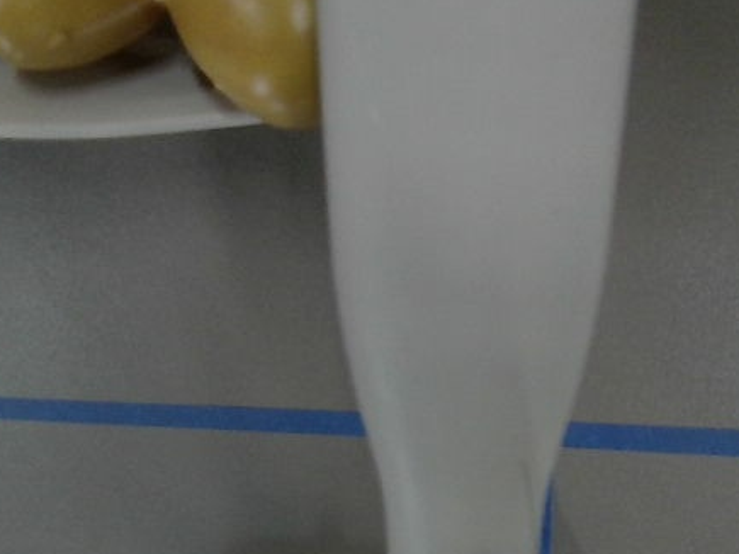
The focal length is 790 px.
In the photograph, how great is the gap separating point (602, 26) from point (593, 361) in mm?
111

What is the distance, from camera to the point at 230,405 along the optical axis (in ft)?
0.828

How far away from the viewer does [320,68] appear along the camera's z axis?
12.5 cm

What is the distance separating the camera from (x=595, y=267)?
0.129 m

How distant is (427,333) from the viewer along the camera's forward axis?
0.114 meters

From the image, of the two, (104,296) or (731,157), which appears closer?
(731,157)

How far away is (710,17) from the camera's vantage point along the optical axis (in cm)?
16.6

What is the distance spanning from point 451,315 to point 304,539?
190 millimetres

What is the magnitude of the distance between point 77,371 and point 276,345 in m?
0.073

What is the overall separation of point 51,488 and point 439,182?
0.241 metres

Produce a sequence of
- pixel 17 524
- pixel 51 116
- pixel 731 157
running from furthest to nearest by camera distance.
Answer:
1. pixel 17 524
2. pixel 731 157
3. pixel 51 116

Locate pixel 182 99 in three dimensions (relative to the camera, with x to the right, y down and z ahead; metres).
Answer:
(-0.037, -0.035, 0.159)

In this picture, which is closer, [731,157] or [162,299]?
[731,157]

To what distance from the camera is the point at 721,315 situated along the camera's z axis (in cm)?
19.9

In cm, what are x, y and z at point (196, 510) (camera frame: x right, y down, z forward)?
(-6.3, 8.5, 28.2)

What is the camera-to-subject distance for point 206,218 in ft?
0.714

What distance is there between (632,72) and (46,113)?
123 millimetres

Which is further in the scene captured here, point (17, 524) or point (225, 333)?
point (17, 524)

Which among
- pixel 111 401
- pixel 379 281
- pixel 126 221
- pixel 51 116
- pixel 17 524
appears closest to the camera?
pixel 379 281

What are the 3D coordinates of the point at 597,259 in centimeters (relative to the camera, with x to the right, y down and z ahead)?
(3.8, -0.3, 13.0)

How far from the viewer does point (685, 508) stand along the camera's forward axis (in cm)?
23.3

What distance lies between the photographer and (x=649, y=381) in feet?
0.701

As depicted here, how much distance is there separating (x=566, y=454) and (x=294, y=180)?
0.375ft
